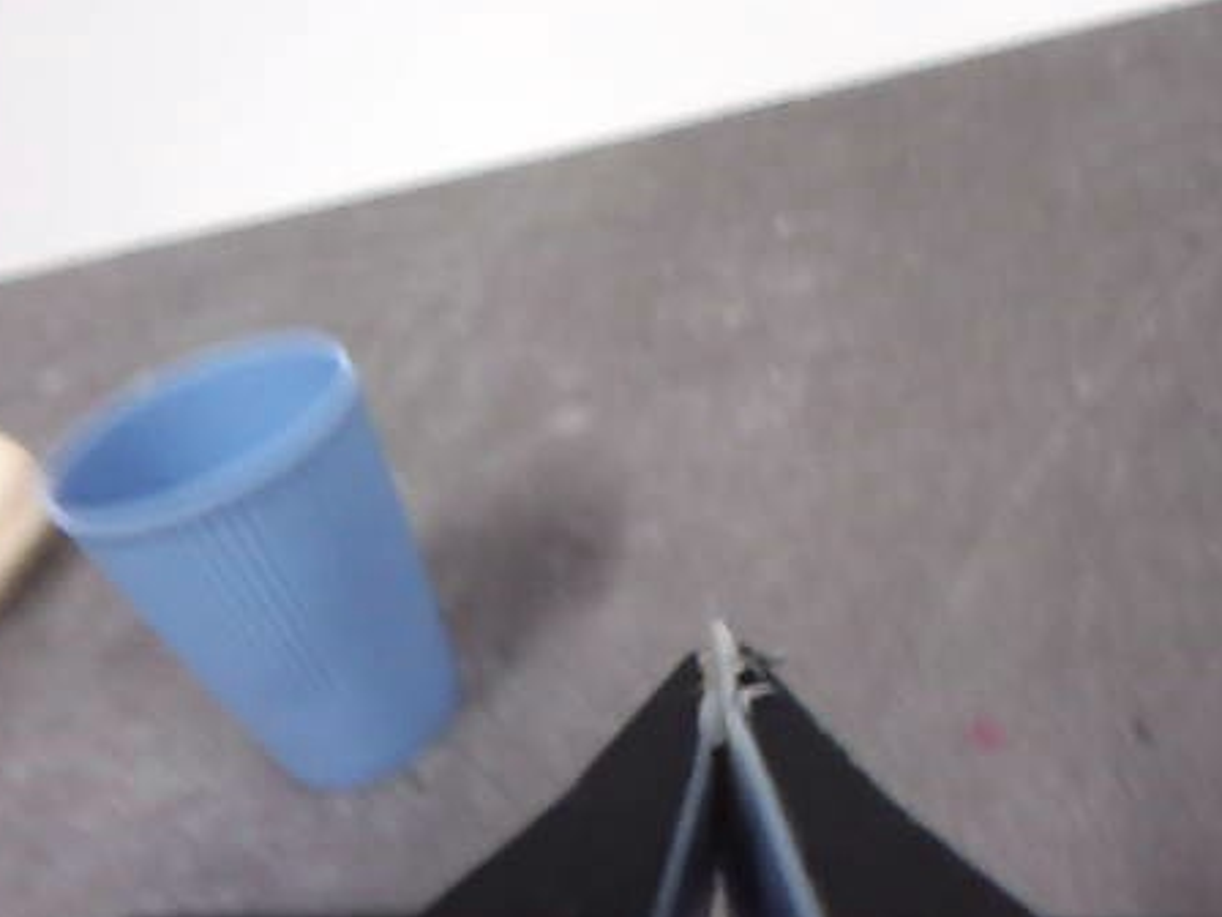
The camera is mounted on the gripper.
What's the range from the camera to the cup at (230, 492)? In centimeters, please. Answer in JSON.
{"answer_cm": 28.3}
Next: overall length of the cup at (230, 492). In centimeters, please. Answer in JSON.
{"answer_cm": 12.5}
